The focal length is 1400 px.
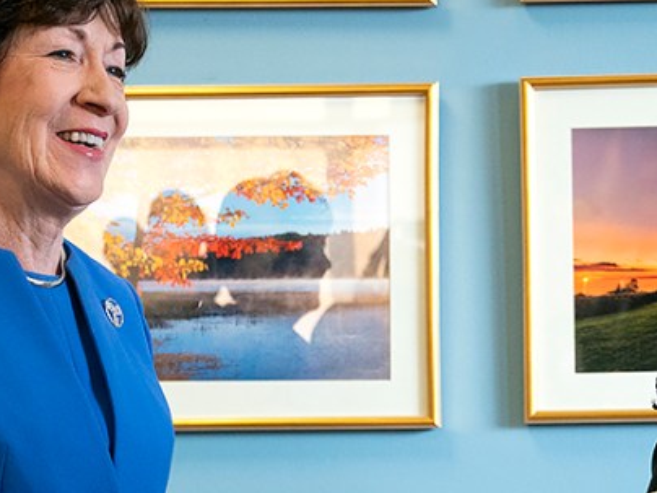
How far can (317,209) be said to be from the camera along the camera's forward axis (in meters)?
2.56

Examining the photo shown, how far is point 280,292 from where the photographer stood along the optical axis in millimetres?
2555

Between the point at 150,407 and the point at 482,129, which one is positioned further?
the point at 482,129

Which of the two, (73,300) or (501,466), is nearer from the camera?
(73,300)

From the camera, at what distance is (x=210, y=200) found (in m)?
2.58

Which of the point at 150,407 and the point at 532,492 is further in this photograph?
the point at 532,492

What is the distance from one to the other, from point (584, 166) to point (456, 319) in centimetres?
36

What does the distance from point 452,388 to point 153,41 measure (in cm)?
84

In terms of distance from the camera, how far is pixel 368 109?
256cm

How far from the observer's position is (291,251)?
8.40ft

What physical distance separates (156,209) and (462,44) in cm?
63

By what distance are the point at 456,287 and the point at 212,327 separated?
1.47 ft

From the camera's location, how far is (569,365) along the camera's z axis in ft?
8.19

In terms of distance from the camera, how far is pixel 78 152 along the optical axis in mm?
1429

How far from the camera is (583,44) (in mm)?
2540

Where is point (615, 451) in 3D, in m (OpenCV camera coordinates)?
(0.52, 0.37, 2.50)

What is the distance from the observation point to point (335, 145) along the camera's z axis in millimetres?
2561

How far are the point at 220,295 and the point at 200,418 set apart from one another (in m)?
0.23

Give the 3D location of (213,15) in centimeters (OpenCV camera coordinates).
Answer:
(-21, -42, 260)

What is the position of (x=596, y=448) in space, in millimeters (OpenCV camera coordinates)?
(482, 363, 2501)

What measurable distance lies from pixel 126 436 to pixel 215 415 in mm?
1138
